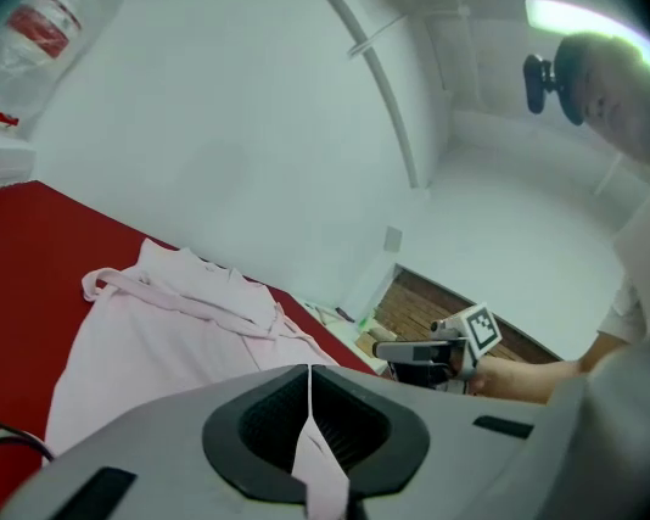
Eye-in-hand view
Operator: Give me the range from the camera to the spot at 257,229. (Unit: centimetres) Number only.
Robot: 75.7
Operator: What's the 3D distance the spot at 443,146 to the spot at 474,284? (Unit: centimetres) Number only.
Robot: 149.3
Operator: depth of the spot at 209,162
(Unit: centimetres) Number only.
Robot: 52.4
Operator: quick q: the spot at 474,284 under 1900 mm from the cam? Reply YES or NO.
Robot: YES.
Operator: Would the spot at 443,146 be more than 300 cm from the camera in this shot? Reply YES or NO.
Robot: NO.
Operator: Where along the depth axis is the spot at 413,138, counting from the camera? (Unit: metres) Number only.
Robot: 1.236
